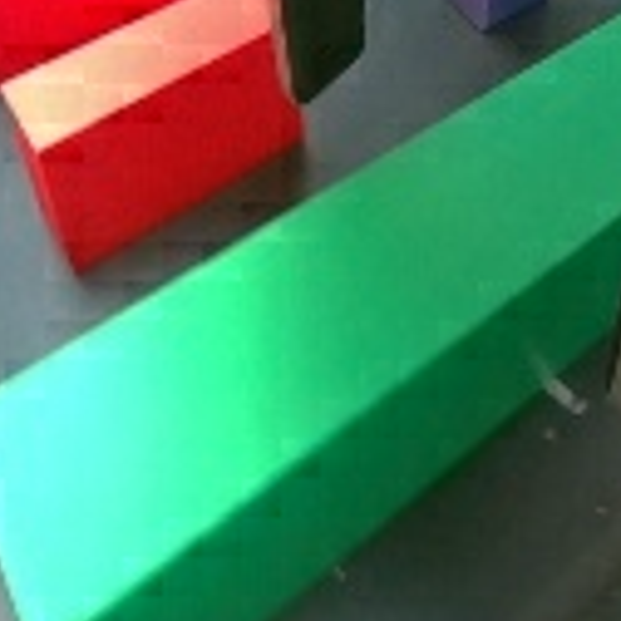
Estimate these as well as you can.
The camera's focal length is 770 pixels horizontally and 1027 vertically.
[INFO] camera range to the spot at pixel (515, 165): 6.3 inches.
[INFO] the spot at pixel (96, 308) camera depth: 7.6 inches.
[INFO] front-most of the spot at pixel (140, 446), the spot at pixel (130, 199): The spot at pixel (140, 446).
[INFO] Euclidean the spot at pixel (515, 165)–the spot at pixel (61, 32): 5.6 inches.
[INFO] d(the spot at pixel (293, 155), the spot at pixel (115, 347)): 3.5 inches.
[INFO] the spot at pixel (130, 199) distance from the spot at pixel (140, 446): 3.0 inches.
[INFO] the spot at pixel (293, 155) z-depth: 8.5 inches.
[INFO] camera range gap the spot at pixel (61, 32) over the spot at pixel (115, 347): 3.8 inches.
